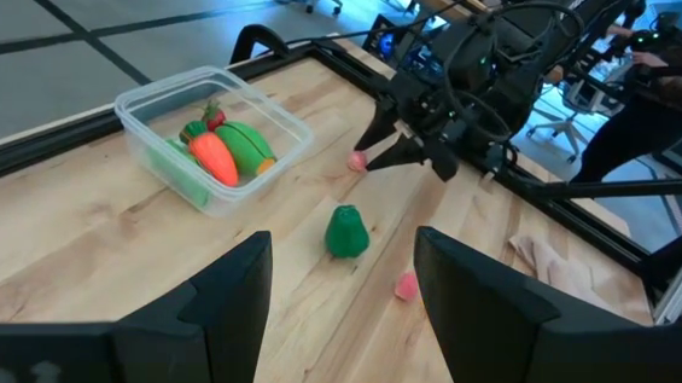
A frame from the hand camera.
1. During a left-to-right gripper sweep in the camera's view, is the strawberry seen at (x=214, y=117) reached before or after the gripper's present spot?
Before
2. Which half of the frame is the worse place to drop a tool that must not touch the strawberry seen at (x=214, y=117), left or right?
Left
